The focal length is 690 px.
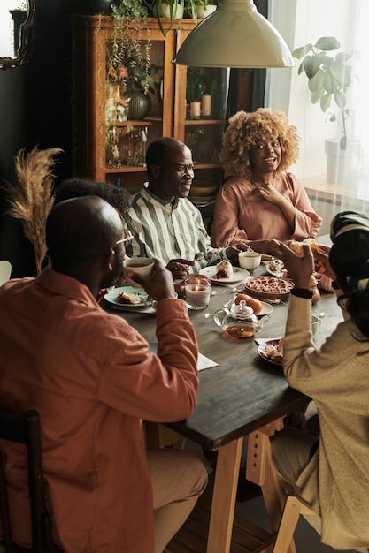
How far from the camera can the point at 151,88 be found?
4.09m

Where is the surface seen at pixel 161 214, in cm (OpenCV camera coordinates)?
(-10, -27, 298)

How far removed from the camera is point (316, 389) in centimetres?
173

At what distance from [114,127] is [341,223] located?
7.99ft

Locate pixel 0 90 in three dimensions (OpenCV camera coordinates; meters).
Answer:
(-1.01, -1.02, 3.79)

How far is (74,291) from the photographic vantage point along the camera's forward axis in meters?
1.61

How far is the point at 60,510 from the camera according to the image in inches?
62.5

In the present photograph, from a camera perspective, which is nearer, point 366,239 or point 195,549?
point 366,239

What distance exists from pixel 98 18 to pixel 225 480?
2.68 m

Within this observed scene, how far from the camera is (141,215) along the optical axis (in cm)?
292

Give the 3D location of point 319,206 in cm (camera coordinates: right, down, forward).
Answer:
(81, -42, 417)

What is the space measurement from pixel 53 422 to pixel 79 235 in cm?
43

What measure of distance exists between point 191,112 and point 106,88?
23.9 inches

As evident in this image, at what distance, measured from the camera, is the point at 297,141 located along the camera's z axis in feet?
11.7

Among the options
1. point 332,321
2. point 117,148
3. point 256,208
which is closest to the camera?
point 332,321

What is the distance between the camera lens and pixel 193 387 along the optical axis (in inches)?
65.6

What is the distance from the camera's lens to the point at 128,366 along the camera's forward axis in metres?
1.54

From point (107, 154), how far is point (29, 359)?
2.63 meters

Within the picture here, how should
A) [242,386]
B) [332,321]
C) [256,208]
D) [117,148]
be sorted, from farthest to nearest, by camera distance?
[117,148], [256,208], [332,321], [242,386]

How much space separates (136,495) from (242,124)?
7.56 ft

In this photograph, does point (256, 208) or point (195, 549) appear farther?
point (256, 208)

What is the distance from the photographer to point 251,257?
2.79 meters

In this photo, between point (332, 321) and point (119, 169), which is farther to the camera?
point (119, 169)
